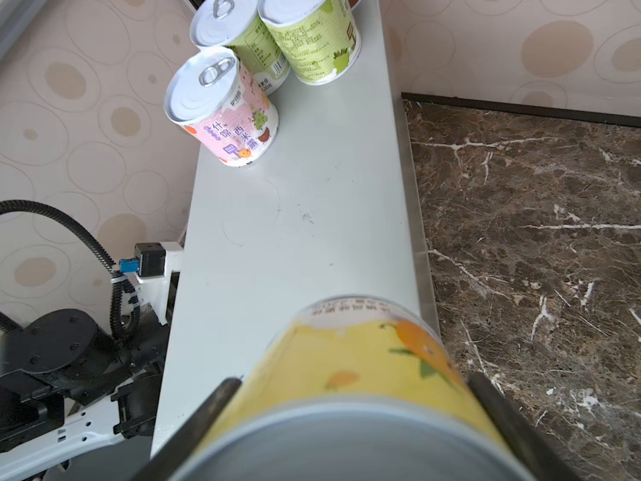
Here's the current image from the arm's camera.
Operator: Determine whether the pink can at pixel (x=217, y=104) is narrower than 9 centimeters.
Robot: Yes
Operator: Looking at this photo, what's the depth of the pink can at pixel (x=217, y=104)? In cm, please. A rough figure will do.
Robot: 22 centimeters
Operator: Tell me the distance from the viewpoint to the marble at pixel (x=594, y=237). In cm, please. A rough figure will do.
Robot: 47 centimeters
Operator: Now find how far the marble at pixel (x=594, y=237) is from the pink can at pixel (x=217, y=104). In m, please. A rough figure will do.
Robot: 0.57 meters
